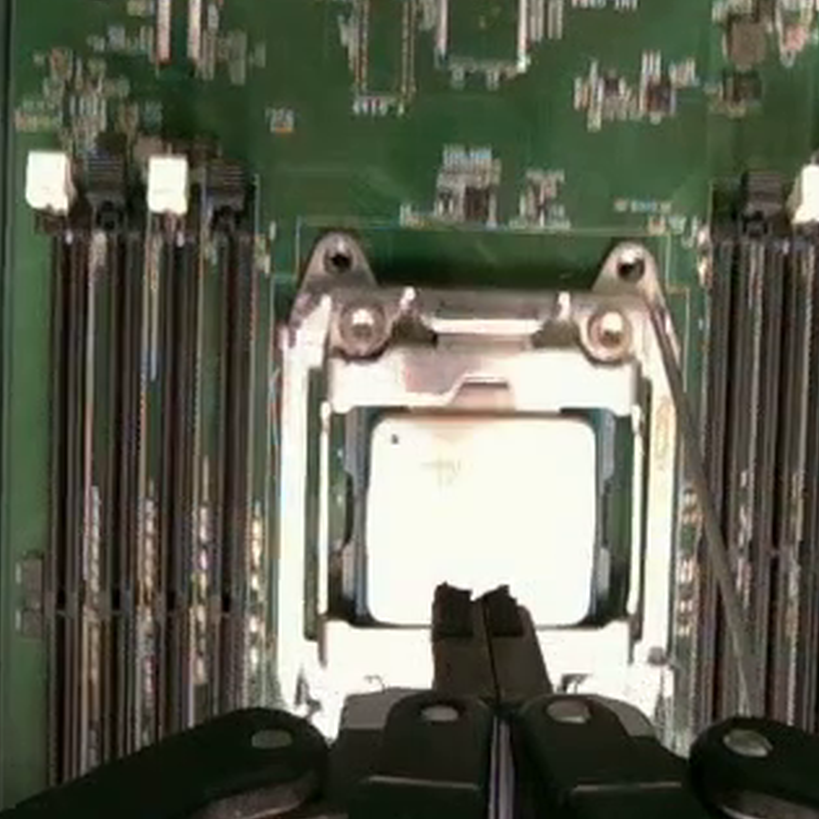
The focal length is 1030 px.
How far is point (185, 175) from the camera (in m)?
0.18
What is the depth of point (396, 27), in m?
0.20
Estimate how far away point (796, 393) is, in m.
0.20
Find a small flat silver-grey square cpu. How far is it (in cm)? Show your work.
Location: (469, 516)
Endpoints: (365, 521), (596, 521)
Size in the image = 596 − 365 = 231 px
True size ≈ 4.4 cm
Distance = focal length × true size / size in the image = 1030 × 4.4 / 231 = 19.6 cm
